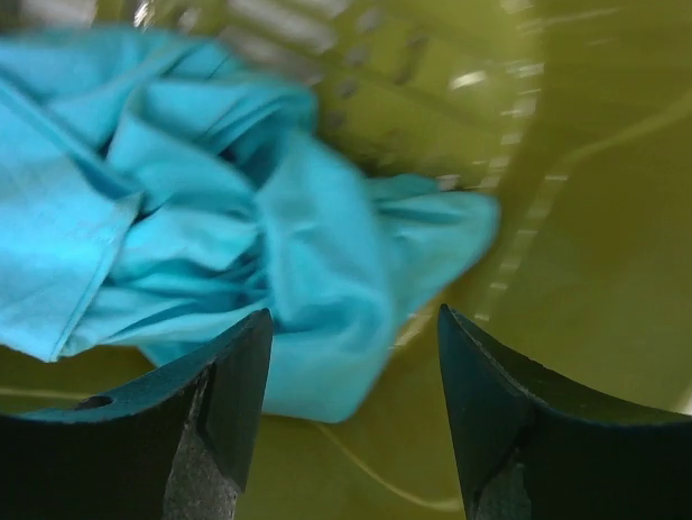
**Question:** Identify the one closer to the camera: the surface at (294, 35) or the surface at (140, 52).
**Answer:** surface at (140, 52)

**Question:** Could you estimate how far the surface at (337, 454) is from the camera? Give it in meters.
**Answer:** 0.219

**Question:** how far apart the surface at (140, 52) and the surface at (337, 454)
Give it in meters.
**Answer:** 0.195

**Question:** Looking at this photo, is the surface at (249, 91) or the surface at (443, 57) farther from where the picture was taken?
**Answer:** surface at (443, 57)

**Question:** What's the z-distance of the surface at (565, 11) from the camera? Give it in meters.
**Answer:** 0.203

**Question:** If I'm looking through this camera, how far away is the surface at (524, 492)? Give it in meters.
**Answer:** 0.074

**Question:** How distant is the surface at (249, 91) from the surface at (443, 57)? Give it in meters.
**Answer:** 0.114

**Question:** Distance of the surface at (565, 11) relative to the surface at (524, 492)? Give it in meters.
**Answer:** 0.215

